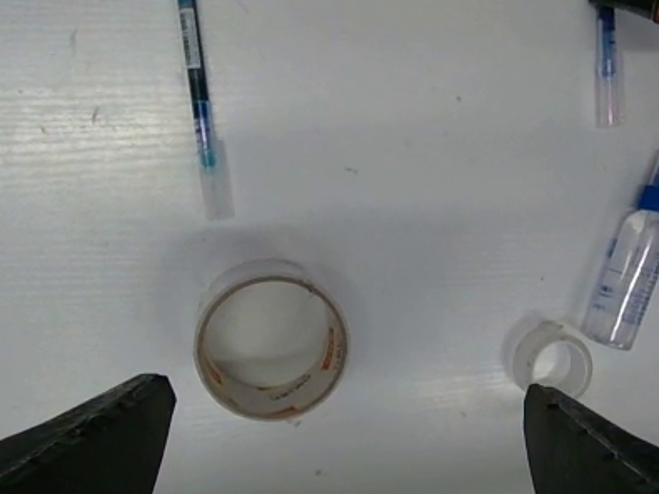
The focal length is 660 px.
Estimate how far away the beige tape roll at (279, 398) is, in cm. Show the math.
Physical size ≈ 9.3 cm
Edge pixels: (271, 261), (271, 419)
Apparent size = 419 - 261 = 158 px
Depth = focal length × physical size / apparent size = 660 × 9.3 / 158 = 38.8 cm
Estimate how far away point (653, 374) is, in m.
0.473
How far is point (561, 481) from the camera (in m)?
0.119
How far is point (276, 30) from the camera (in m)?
0.360
